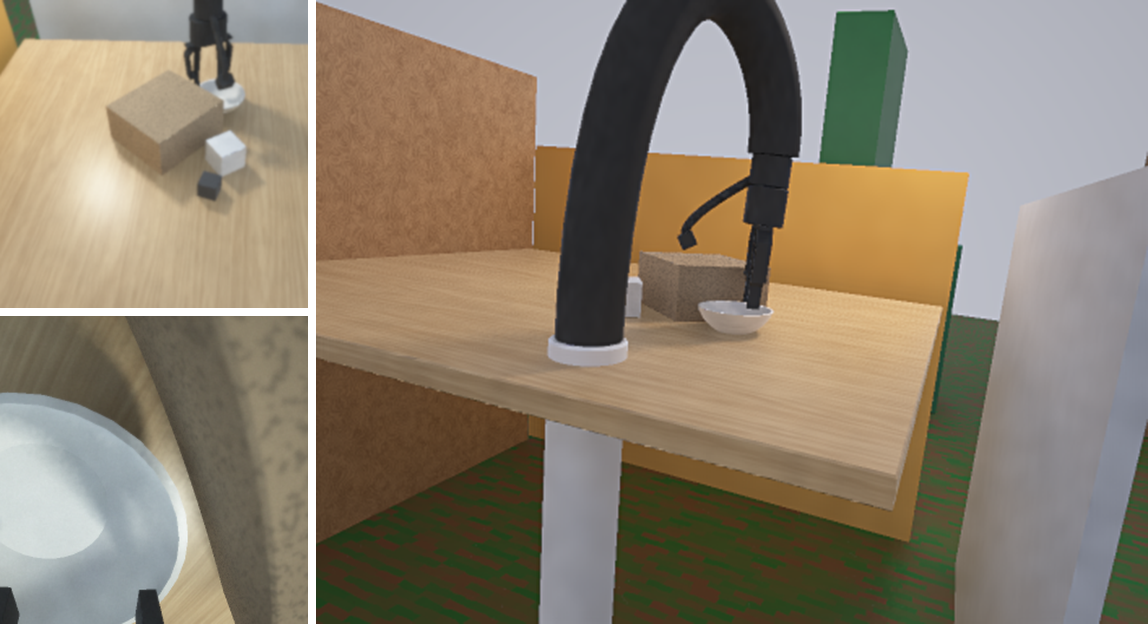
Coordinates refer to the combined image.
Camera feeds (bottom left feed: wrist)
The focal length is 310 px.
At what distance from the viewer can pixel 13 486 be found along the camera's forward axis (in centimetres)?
11.9

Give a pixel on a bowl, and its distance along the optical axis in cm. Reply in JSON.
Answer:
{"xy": [35, 514], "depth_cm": 12.6}

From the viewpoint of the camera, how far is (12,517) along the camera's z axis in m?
0.125

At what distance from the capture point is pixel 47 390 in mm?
108

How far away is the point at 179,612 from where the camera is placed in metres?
0.176

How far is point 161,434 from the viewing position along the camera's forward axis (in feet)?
0.404

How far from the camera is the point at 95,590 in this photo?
0.438 feet

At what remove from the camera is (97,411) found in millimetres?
115
